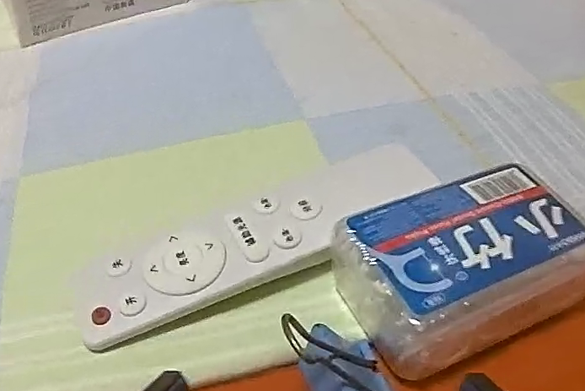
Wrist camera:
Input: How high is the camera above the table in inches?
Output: roughly 6.6 inches
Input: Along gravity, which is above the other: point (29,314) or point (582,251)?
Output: point (582,251)
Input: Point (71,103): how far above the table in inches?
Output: roughly 0.0 inches
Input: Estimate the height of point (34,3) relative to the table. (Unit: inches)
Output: roughly 1.2 inches
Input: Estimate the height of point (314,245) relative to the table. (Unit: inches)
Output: roughly 0.6 inches
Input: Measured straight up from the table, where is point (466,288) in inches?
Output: roughly 1.2 inches
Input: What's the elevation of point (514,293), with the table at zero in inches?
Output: roughly 1.0 inches
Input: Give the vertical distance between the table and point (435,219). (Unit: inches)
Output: roughly 1.2 inches
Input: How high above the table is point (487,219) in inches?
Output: roughly 1.2 inches
